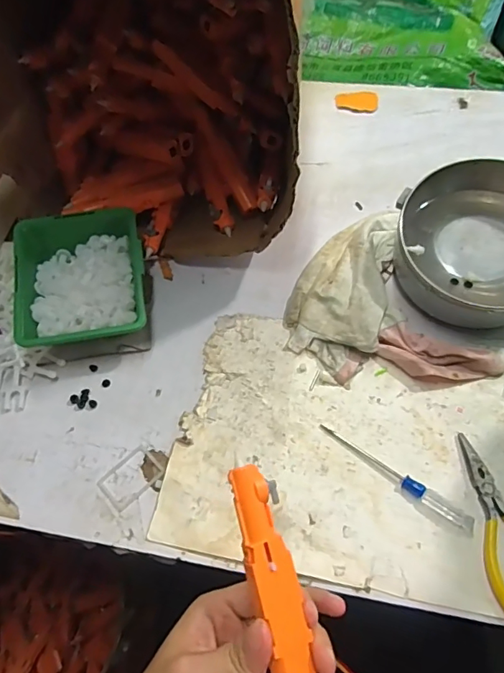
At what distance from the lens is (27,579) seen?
2.616 feet

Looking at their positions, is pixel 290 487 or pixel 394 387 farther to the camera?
pixel 394 387

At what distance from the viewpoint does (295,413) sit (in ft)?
1.293

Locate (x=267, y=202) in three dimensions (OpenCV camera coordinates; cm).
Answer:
(1.5, -12.8, 44.9)

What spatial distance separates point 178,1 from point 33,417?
1.388 feet

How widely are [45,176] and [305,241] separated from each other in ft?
0.919

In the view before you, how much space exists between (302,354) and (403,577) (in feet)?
0.616

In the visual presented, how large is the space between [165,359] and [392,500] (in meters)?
0.222

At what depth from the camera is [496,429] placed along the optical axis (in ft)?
1.243

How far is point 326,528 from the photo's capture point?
1.141 ft

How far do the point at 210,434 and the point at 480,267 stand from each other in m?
0.276

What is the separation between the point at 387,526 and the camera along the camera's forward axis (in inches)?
13.65

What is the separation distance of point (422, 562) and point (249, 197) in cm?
35.2

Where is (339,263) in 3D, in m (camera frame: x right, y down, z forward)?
(0.083, -0.069, 0.451)

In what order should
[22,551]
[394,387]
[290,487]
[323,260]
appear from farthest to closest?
1. [22,551]
2. [323,260]
3. [394,387]
4. [290,487]

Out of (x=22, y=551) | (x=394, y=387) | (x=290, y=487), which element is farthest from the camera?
(x=22, y=551)

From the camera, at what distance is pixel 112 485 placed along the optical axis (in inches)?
14.57

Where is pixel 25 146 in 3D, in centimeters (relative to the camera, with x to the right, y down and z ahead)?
(-22.2, -18.6, 46.3)

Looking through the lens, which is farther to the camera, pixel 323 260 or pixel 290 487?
pixel 323 260

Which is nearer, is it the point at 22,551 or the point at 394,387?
the point at 394,387

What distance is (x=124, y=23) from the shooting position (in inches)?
17.89

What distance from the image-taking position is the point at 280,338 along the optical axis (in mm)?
433

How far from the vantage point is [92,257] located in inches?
17.22
